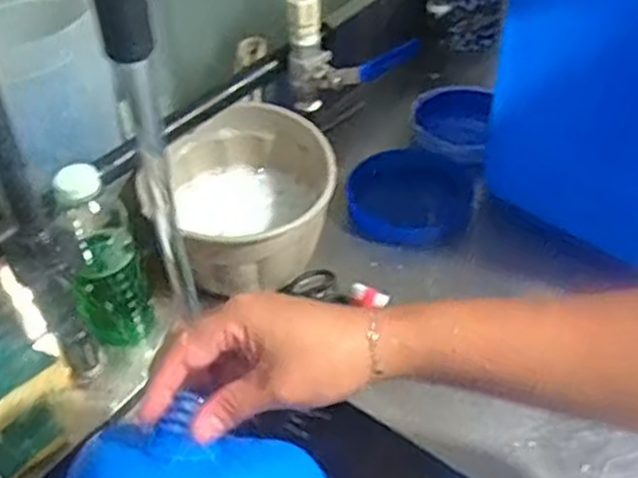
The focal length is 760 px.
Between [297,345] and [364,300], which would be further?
[364,300]

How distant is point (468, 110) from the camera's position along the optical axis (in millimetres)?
852

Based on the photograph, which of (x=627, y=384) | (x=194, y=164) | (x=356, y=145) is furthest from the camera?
(x=356, y=145)

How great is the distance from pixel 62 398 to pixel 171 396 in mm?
240

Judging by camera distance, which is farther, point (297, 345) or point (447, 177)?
point (447, 177)

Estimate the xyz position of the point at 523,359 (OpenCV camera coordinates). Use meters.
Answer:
(0.101, 0.059, 0.381)

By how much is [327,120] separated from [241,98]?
0.681ft

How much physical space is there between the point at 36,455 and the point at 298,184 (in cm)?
33.1

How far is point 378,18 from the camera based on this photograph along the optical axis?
91.5 cm

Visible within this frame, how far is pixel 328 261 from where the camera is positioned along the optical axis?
71.1 centimetres

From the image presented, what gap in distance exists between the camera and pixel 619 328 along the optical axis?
36.9 cm

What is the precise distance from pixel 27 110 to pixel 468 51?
57.2 cm

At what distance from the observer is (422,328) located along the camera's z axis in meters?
0.386

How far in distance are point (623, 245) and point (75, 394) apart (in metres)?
0.483

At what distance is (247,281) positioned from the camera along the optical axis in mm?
651

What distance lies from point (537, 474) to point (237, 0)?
584 mm

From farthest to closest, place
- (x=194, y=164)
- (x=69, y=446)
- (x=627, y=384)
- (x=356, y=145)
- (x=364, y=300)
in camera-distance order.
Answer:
(x=356, y=145)
(x=194, y=164)
(x=364, y=300)
(x=69, y=446)
(x=627, y=384)

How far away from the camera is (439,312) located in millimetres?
391

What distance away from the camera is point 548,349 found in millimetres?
378

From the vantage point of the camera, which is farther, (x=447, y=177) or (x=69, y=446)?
(x=447, y=177)

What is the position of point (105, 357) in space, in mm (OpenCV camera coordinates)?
(-185, 103, 648)

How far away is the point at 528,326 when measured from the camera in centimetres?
38.1

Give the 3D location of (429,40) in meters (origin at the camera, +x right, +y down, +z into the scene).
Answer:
(0.135, -0.243, 0.939)
